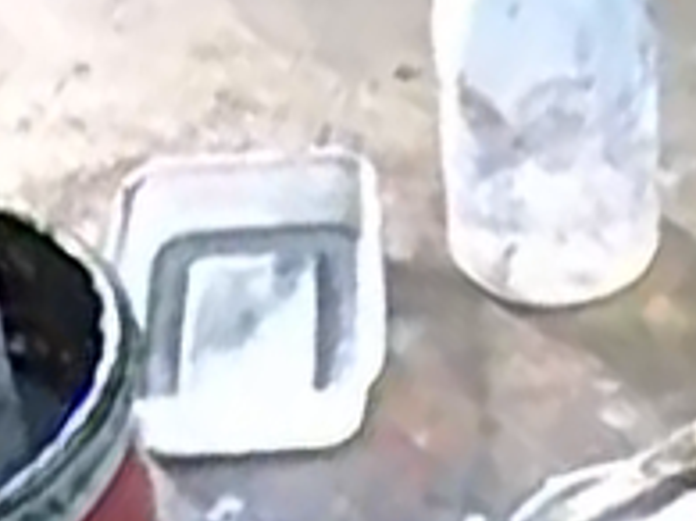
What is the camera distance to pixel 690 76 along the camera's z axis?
3.705 feet

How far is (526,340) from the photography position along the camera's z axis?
38.15 inches

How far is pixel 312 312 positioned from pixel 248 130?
0.158 metres

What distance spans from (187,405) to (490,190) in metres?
0.160

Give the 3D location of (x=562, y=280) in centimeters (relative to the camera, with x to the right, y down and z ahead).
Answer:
(9.4, 0.9, 97.0)

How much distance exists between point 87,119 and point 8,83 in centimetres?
6.1

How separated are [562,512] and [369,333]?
0.872ft

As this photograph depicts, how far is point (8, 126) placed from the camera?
1.105 metres

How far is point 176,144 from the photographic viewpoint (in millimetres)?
1106

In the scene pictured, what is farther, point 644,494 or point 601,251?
point 601,251

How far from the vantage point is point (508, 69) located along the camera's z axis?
2.973ft

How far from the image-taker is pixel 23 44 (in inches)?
46.54

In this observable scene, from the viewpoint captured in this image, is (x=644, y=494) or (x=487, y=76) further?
(x=487, y=76)

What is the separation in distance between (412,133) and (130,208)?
0.519 ft

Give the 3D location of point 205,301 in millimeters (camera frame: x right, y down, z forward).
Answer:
(-65, 19, 1018)

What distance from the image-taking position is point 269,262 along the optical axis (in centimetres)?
102.7

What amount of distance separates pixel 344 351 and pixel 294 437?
4.9cm

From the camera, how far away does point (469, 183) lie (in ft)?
3.180

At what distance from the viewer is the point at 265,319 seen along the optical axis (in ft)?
3.259

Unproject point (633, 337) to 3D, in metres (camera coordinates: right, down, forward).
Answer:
(0.128, 0.034, 0.986)
